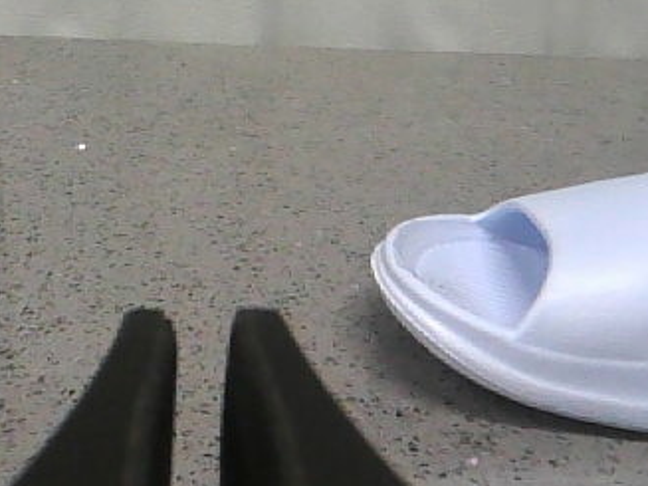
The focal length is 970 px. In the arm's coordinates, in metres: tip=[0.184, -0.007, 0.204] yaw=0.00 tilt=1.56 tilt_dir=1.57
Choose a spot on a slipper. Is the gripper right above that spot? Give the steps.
Slipper: pixel (641, 300)
Spot straight below the gripper: below the image
Offset right in the image: about 0.125 m
Offset up in the image: about 0.134 m
Image right, in the arm's axes = (cos(yaw), sin(yaw)) = (cos(0.00), sin(0.00)) = (1.000, 0.000)
Image up, in the arm's axes = (-sin(yaw), cos(yaw)) = (0.000, 1.000)
Move = offset right * image right + offset up * image up = 0.125 * (1.000, 0.000) + 0.134 * (0.000, 1.000) = (0.125, 0.134) m
Target = tip + move = (0.184, -0.007) + (0.125, 0.134) = (0.309, 0.127) m
Length of the move = sqrt(0.125^2 + 0.134^2) = 0.183 m
Lined up (within 0.02 m)? 0.183 >= 0.02, so no
